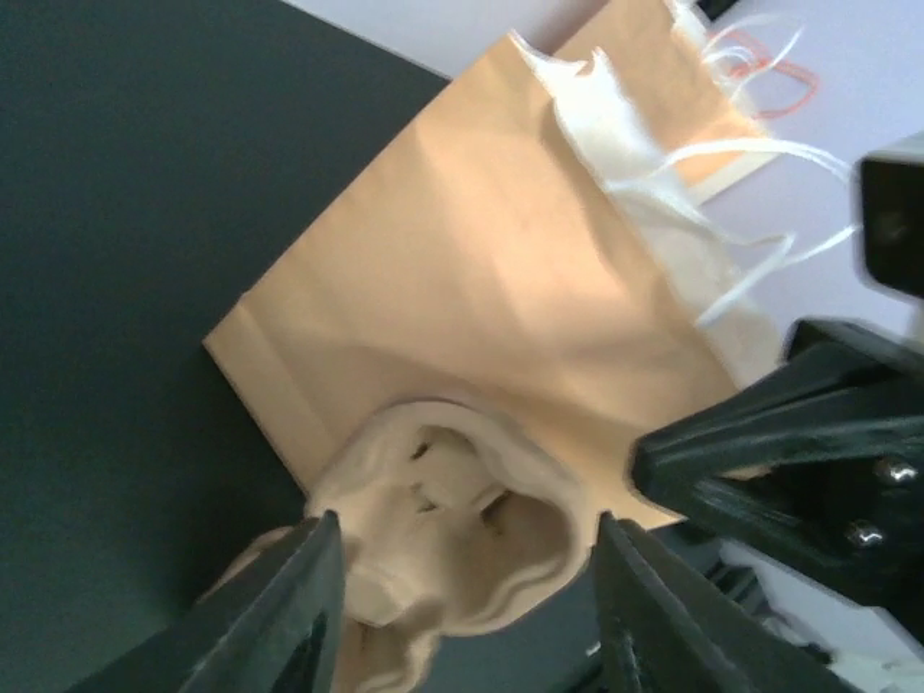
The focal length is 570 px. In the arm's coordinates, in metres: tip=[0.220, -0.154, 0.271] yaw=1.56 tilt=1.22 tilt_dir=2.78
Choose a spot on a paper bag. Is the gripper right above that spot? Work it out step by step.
Paper bag: at (454, 275)
Where the gripper would land: (70, 678)
Offset right in the picture ≈ 0.044 m
Offset up in the picture ≈ 0.132 m
Picture right, in the arm's axes = (cos(yaw), sin(yaw)) = (cos(1.56), sin(1.56)) = (0.011, 1.000)
Picture up, in the arm's axes = (-sin(yaw), cos(yaw)) = (-1.000, 0.011)
Move = offset right × picture right + offset up × picture up = 0.044 × (0.011, 1.000) + 0.132 × (-1.000, 0.011) = (-0.132, 0.045) m
Goal = tip + move = (0.220, -0.154) + (-0.132, 0.045) = (0.088, -0.109) m
Length of the move = √((-0.132)² + 0.045²) = 0.139 m
Lined up (within 0.02 m)? 0.139 ≥ 0.02, so no
